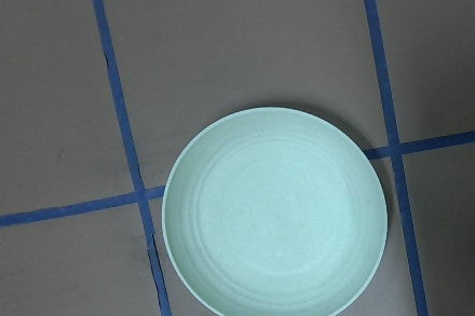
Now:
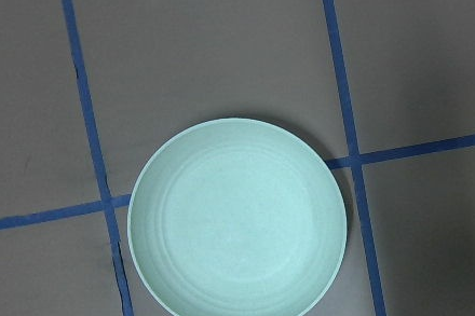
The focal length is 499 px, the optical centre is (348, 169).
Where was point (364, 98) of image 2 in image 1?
[404, 84]
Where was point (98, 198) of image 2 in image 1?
[132, 190]
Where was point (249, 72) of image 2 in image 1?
[284, 58]
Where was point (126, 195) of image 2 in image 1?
[160, 187]
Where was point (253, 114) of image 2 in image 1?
[288, 103]
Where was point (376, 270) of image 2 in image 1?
[417, 264]
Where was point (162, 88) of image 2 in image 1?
[194, 76]
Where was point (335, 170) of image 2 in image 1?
[374, 161]
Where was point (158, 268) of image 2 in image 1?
[193, 261]
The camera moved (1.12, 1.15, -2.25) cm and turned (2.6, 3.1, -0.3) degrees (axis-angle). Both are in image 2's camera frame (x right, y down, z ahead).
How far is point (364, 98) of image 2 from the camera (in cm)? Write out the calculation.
Same point in image 1: (404, 84)
Lens distortion: small
Corrected for the turn = (404, 84) rotated by (-2.6, -3.1, 0.3) degrees = (377, 108)
Shift in x = 377 − 364 = 13 px
Pixels from centre = 377 − 348 = 29 px
Depth = (focal length × move right − pixels from centre × move ahead) / shift = (499 × 1.12 − 29 × (-2.25)) / 13 = (558.88 − (-65.25)) / 13 = 624.13 / 13 = 48.0 cm
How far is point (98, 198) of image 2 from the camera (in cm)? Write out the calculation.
Same point in image 1: (132, 190)
Lens distortion: small
Corrected for the turn = (132, 190) rotated by (-2.6, -3.1, 0.3) degrees = (98, 212)
Shift in y = 212 − 198 = 14 px
Pixels from centre = 212 − 169 = 43 px
Depth = (focal length × move down − pixels from centre × move ahead) / shift = (499 × 1.15 − 43 × (-2.25)) / 14 = (573.85 − (-96.75)) / 14 = 670.6 / 14 = 47.9 cm
